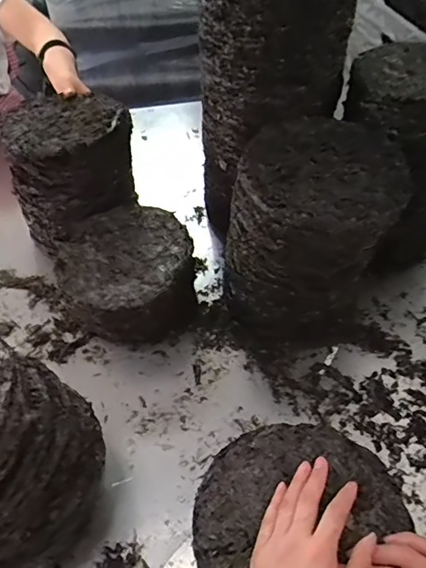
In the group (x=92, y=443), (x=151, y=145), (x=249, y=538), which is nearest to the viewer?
(x=249, y=538)

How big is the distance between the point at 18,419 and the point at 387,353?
497 mm

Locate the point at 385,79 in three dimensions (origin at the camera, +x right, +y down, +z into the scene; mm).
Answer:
(218, -259, 591)

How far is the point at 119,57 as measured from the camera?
153.7 centimetres

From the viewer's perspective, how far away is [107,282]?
0.67 metres

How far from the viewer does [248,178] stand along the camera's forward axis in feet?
1.82

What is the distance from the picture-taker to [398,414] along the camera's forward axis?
620 millimetres

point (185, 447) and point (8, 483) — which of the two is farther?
point (185, 447)

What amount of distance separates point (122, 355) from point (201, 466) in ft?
0.68

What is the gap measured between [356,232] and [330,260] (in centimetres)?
6.3

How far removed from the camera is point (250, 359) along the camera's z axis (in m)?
0.70

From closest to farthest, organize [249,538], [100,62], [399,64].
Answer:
[249,538]
[399,64]
[100,62]

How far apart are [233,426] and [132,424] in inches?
5.45

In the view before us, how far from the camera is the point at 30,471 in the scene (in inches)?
18.01

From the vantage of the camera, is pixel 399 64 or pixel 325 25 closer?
pixel 325 25

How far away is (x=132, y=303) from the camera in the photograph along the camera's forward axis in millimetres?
642

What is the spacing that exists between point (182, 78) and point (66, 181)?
938mm

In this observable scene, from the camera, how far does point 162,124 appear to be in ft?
3.54

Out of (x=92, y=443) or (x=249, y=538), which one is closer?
(x=249, y=538)

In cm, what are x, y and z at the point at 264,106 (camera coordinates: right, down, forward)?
(6.7, -22.9, 60.5)

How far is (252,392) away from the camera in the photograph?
25.96 inches

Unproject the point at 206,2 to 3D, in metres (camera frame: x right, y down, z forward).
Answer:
(-0.008, -0.336, 0.554)

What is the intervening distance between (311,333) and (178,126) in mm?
609
